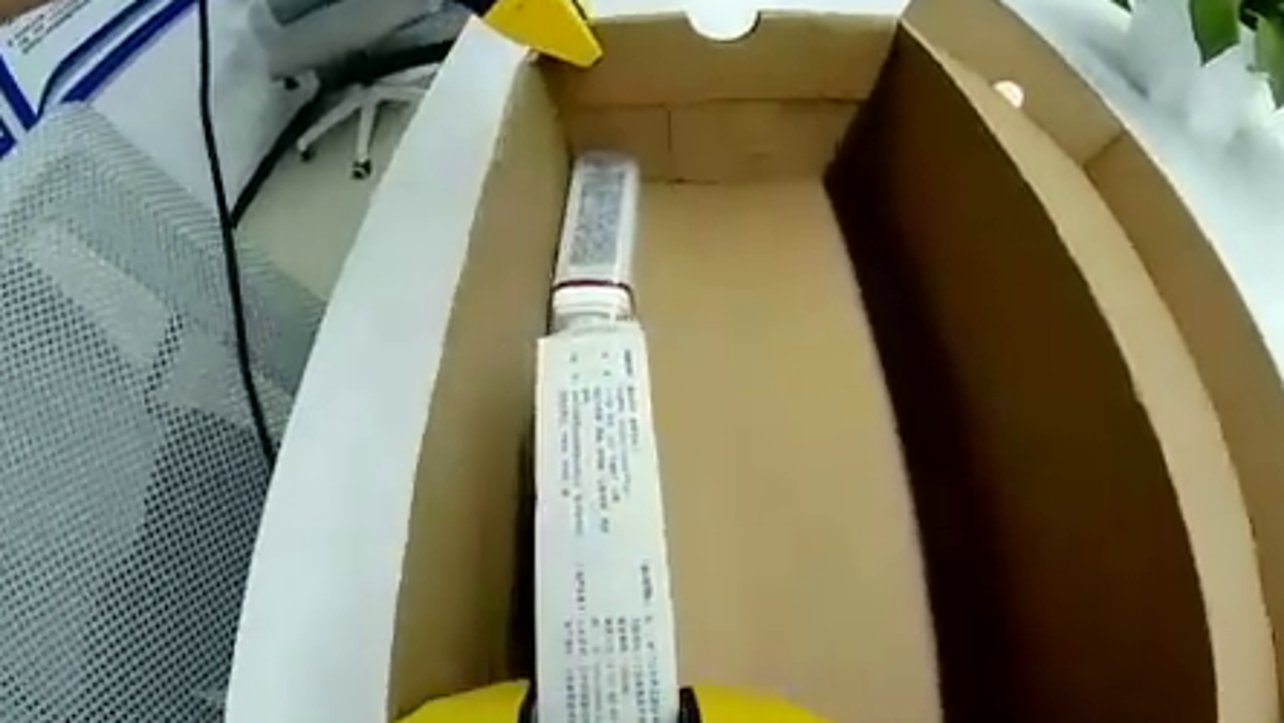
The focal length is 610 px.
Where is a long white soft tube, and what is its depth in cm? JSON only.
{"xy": [597, 229], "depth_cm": 22.1}
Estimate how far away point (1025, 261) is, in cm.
13.9
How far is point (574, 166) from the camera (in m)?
0.247
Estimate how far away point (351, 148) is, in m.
1.735
